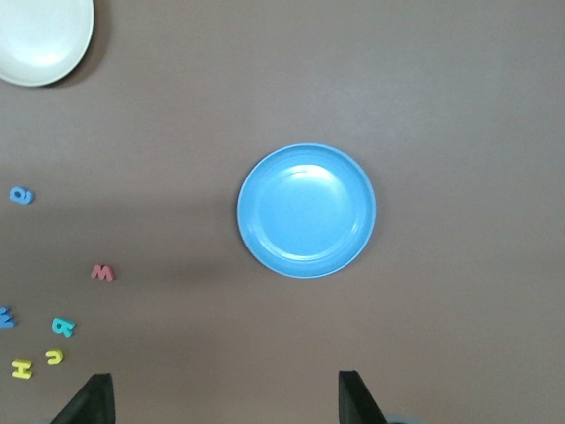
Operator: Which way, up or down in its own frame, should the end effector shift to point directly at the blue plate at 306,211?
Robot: up
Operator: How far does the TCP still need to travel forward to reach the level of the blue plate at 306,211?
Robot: 41.2cm
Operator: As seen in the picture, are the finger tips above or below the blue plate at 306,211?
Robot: below
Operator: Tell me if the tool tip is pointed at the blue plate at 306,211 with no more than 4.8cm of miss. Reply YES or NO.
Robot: NO
